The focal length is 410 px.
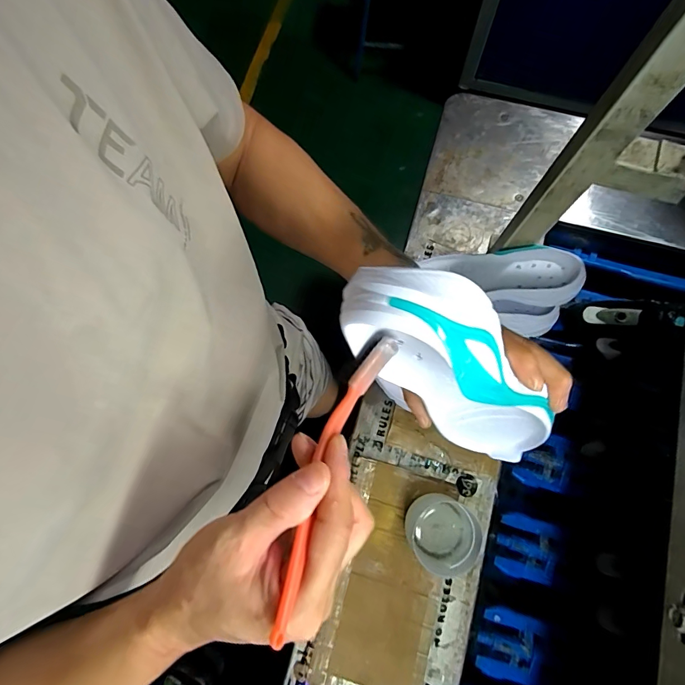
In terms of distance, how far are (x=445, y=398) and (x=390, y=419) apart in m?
0.331

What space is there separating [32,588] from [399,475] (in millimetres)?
483

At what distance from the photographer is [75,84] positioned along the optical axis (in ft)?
0.644

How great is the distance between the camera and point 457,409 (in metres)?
0.347

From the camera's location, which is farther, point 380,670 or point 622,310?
point 622,310

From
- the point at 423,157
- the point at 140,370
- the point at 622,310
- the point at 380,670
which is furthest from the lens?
the point at 423,157

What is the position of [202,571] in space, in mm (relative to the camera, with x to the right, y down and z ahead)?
(-71, 116, 206)

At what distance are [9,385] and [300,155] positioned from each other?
311 mm

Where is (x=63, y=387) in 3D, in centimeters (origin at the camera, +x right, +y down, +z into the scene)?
(-14.3, 2.3, 20.9)

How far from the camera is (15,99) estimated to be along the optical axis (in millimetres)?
172

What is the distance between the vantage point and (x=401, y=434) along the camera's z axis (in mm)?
642

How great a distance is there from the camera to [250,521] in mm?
206

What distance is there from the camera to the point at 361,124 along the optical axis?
1.663 metres

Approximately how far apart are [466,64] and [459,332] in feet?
5.257

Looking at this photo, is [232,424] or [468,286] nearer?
[468,286]

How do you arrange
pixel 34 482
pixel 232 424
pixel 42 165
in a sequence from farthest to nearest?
pixel 232 424 > pixel 34 482 > pixel 42 165

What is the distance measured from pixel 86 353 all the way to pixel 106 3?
0.599ft

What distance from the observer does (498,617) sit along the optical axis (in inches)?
24.03

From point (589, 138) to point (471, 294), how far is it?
0.326 m

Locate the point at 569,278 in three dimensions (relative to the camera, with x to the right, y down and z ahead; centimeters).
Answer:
(32.2, -9.1, 57.8)

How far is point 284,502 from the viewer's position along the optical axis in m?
0.206

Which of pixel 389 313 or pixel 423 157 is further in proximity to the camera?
pixel 423 157

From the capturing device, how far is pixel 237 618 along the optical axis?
0.198m
